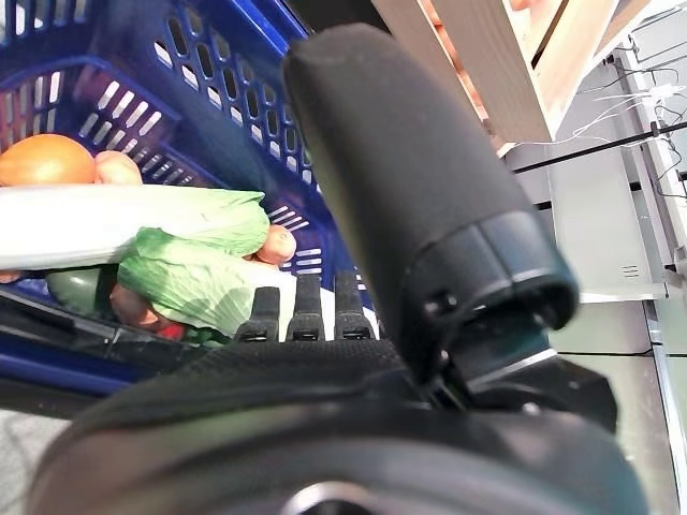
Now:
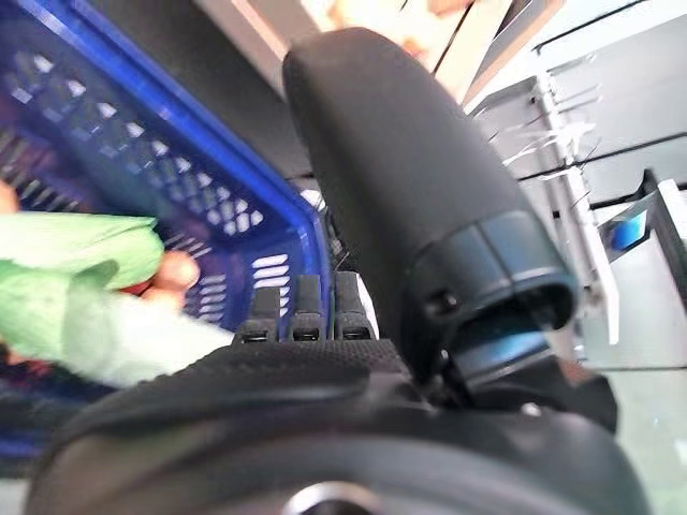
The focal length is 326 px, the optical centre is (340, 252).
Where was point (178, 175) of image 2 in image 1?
[297, 145]
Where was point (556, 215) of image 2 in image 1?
[636, 187]
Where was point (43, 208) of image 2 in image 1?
[160, 182]
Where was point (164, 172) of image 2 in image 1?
[281, 144]
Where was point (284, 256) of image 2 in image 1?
hidden
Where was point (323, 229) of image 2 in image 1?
hidden
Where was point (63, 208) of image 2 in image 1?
[178, 182]
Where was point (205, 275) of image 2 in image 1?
[300, 248]
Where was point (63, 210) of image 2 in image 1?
[178, 184]
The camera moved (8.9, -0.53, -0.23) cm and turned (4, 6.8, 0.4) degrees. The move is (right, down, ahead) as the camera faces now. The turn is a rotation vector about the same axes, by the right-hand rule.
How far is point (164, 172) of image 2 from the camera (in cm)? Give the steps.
Same point in image 1: (281, 144)
Lens distortion: small
Without the rotation = (281, 144) rotated by (-4, -6.8, -0.4) degrees = (241, 167)
Shift in x = 241 - 164 = 77 px
Pixels from centre = 241 - 340 = -99 px
Depth = (focal length × move right - pixels from centre × move ahead) / shift = (326 × 8.9 - (-99) × (-0.23)) / 77 = (2901.4 - 22.77) / 77 = 2878.63 / 77 = 37.4 cm
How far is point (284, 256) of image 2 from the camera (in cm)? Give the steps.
Same point in image 1: hidden, so can't triangulate
Depth ≈ 47.1 cm
